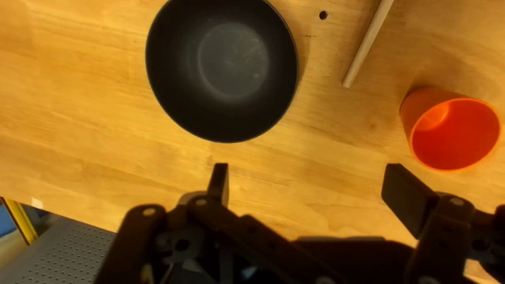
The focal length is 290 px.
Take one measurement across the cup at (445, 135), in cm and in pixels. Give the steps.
Actual span ~ 8.2 cm
Opposite edges: (437, 170), (457, 93)
Span in the image = sqrt((457 - 437)**2 + (170 - 93)**2) = 80 px
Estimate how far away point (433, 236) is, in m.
0.088
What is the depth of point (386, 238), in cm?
44.8
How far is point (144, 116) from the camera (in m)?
0.437
